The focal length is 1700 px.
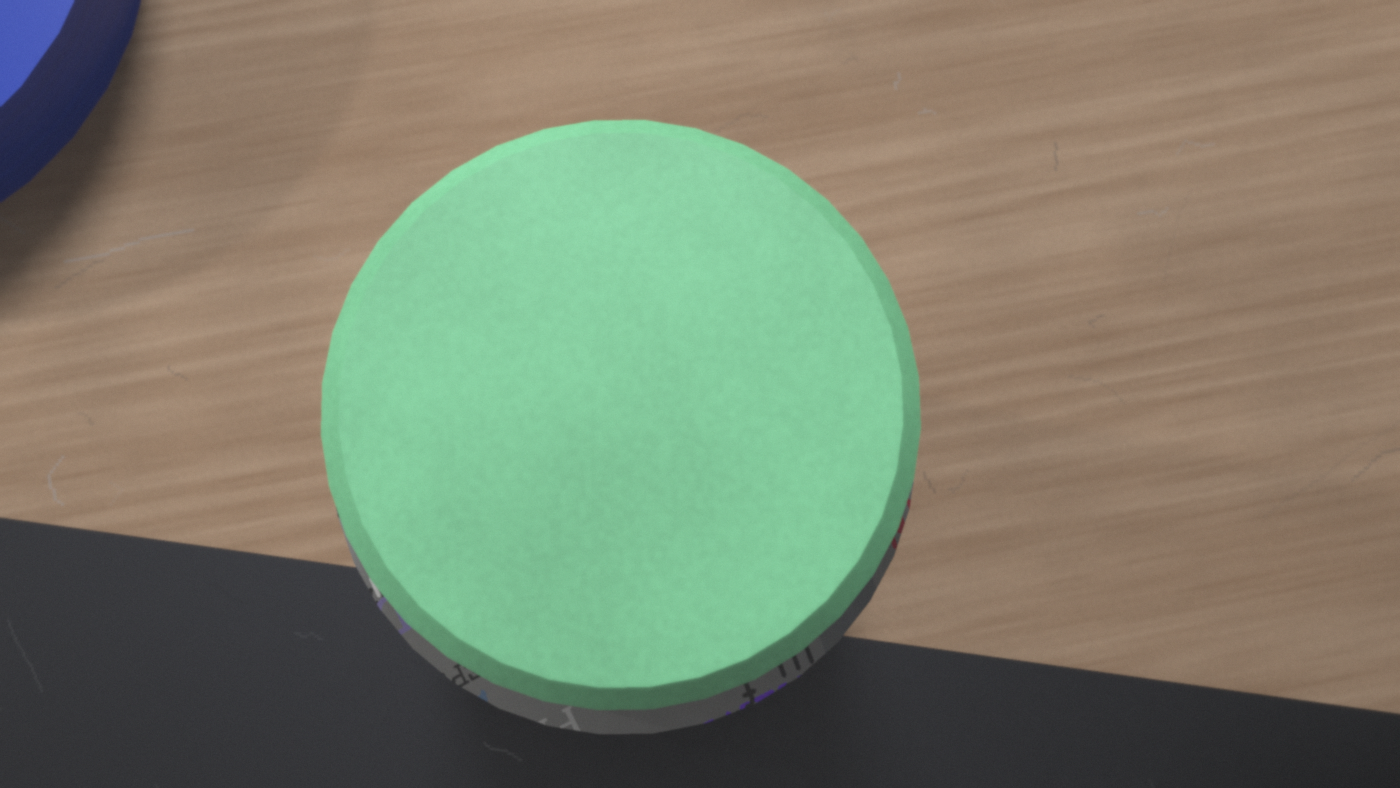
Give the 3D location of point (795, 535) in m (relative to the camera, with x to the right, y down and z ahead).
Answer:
(0.009, 0.013, 0.157)

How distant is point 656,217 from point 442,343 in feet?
0.077

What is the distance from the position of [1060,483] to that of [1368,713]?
6.1 cm

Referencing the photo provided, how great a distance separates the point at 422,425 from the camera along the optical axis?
158 mm

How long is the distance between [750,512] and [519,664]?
25mm

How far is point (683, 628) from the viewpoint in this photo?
6.11 inches

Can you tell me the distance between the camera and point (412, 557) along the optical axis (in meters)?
0.156

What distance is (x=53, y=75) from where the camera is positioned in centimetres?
26.6

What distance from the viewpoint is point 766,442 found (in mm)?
159

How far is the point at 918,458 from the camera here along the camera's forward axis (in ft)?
0.911

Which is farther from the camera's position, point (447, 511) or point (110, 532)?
point (110, 532)

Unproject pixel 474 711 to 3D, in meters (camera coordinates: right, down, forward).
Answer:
(-0.036, 0.050, 0.268)

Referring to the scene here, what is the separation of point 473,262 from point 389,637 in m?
0.123

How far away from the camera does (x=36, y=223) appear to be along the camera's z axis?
0.919ft

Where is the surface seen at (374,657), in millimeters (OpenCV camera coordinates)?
(-52, 42, 269)

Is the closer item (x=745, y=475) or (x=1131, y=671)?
(x=745, y=475)

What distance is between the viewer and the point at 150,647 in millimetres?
268

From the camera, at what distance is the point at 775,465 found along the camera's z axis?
0.158 metres

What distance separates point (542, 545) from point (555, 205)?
33 millimetres

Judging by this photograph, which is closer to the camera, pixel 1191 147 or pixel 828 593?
pixel 828 593

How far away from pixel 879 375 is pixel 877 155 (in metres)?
0.133
